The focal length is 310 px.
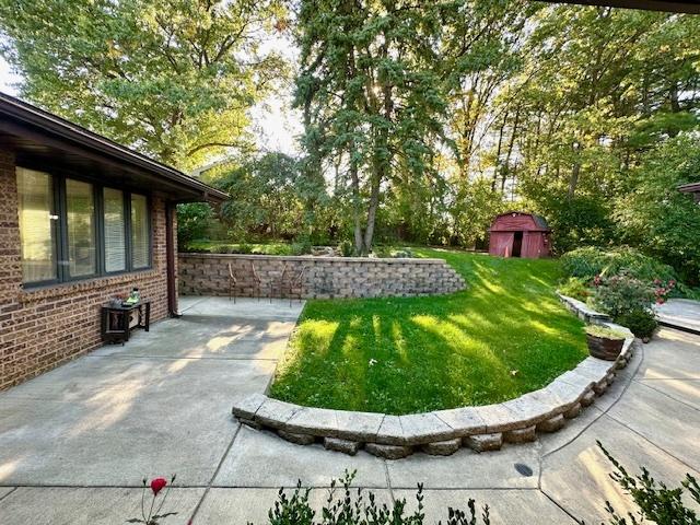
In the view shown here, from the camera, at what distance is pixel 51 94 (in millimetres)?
11133

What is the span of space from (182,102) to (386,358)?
429 inches

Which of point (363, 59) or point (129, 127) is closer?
point (363, 59)

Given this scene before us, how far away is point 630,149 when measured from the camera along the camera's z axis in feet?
48.3

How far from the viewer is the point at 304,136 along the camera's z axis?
1032cm

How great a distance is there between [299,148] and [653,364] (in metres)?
10.6

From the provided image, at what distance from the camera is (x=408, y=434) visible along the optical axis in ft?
8.34

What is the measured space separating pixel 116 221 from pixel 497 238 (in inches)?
546

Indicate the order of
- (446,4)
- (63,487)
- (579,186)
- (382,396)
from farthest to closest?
(579,186) > (446,4) > (382,396) > (63,487)

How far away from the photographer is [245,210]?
481 inches

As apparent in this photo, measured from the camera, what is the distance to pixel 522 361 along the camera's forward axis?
4.25 metres

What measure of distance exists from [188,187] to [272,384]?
3.74m

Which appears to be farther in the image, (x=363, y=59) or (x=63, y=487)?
(x=363, y=59)

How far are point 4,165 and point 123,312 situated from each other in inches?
89.1

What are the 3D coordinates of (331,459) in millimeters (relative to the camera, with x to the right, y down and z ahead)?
(-143, 1568, 2471)

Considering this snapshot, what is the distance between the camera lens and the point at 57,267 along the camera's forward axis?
13.0 ft

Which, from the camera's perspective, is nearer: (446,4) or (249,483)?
(249,483)

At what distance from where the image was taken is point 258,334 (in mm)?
5387

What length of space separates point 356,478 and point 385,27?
433 inches

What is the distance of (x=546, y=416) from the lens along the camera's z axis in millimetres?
2893

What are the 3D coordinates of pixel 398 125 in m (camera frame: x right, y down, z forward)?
(1.52, -4.28, 9.69)

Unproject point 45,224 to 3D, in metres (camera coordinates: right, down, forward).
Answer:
(-3.71, -0.46, 3.79)

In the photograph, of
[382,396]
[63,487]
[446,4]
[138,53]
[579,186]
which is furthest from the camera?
[579,186]
